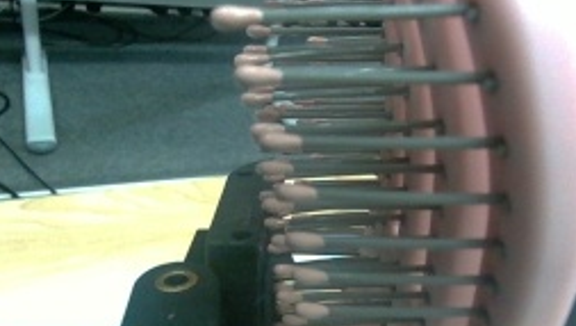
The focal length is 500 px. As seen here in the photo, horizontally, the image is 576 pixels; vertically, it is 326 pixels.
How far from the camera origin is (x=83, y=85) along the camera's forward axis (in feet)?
5.067

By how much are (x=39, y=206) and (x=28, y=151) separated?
3.414ft

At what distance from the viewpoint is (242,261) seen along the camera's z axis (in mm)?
80

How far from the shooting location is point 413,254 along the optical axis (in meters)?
0.065

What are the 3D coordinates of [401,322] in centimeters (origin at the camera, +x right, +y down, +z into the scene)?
(1.6, 2.2, 6.8)

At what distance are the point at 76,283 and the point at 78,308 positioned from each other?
0.063 ft

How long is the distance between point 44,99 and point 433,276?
1.501 meters

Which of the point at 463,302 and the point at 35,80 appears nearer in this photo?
the point at 463,302

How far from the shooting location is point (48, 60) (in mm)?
1603

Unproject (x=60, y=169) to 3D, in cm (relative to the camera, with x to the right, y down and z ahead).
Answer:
(-56.8, 1.8, 124.3)

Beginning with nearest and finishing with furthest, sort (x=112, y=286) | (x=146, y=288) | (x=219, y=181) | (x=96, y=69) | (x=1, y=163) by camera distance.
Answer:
(x=146, y=288), (x=112, y=286), (x=219, y=181), (x=1, y=163), (x=96, y=69)

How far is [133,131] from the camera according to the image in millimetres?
1426

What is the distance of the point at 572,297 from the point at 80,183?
4.218ft

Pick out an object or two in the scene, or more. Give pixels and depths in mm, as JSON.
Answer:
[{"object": "pink hairbrush", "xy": [499, 174], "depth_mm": 55}]

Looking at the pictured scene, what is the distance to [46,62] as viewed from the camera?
158.3 cm

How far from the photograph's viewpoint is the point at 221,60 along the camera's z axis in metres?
1.864

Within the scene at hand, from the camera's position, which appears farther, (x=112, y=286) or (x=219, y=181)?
(x=219, y=181)

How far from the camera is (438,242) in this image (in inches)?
2.40
